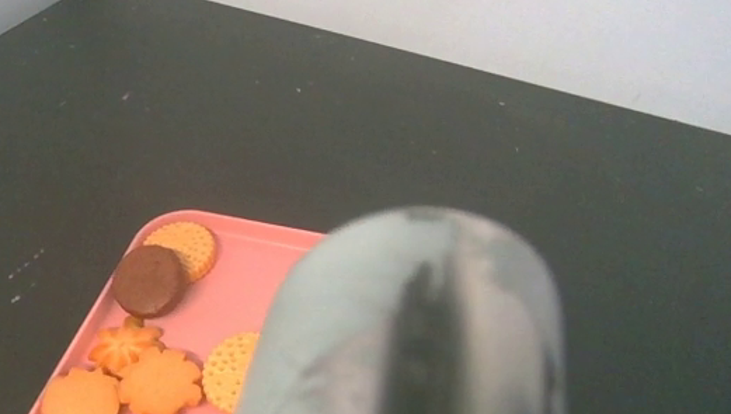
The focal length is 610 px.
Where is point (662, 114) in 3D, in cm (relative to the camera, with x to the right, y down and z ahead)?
(25.4, -8.0, 57.4)

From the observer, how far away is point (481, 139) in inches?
19.96

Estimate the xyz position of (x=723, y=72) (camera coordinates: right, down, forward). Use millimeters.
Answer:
(281, -107, 535)

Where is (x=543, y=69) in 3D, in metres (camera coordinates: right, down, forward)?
(0.159, -0.125, 0.590)

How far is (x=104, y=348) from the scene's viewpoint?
31.9cm

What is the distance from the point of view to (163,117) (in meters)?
0.50

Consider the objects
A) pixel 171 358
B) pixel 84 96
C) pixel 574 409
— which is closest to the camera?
pixel 171 358

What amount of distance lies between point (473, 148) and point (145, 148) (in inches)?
10.25

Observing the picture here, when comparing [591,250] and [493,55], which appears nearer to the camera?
[591,250]

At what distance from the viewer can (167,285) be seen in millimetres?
340

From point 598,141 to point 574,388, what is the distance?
0.24m

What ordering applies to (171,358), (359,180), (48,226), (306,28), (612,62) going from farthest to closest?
1. (306,28)
2. (612,62)
3. (359,180)
4. (48,226)
5. (171,358)

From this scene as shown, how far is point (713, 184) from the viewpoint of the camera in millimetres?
486

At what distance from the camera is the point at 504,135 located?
51.3cm

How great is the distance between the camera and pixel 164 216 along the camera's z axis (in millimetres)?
396

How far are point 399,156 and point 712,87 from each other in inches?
10.54

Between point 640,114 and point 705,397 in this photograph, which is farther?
point 640,114

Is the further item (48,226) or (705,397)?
(48,226)

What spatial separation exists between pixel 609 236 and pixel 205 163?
29.2 cm

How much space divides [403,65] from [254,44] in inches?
5.80

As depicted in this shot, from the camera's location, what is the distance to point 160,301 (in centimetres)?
33.5

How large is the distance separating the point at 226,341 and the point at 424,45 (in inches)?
15.76

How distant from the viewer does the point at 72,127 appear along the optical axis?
48.3cm
